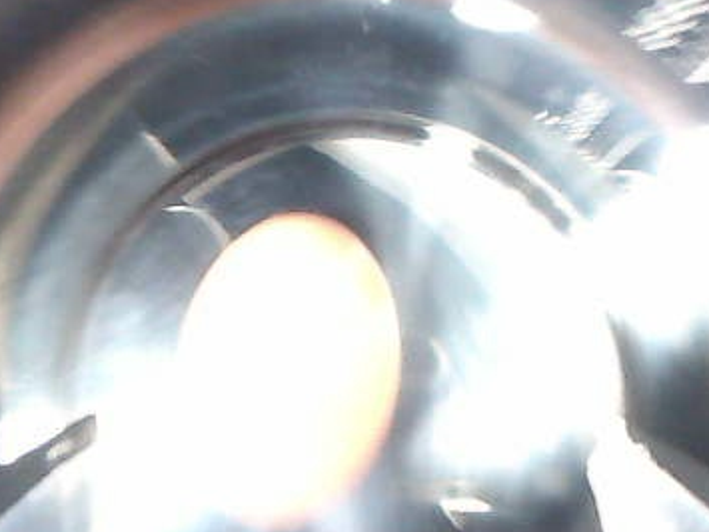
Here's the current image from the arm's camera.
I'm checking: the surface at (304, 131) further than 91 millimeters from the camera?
yep
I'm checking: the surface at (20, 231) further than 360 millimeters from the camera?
nope
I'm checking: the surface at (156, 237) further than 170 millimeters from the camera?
yep
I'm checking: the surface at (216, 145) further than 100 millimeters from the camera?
yep
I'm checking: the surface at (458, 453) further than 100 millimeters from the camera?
yep
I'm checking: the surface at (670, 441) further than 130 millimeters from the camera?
yep
